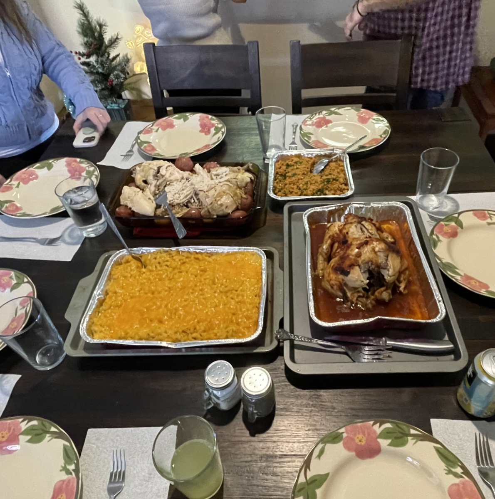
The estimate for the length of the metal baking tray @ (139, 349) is 0.390 meters.
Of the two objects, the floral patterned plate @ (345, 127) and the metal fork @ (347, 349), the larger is the floral patterned plate.
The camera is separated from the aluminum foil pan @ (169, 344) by 0.976 meters.
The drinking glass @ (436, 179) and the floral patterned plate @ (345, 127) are 0.394 meters apart.
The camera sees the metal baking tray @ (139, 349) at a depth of 0.994 meters.
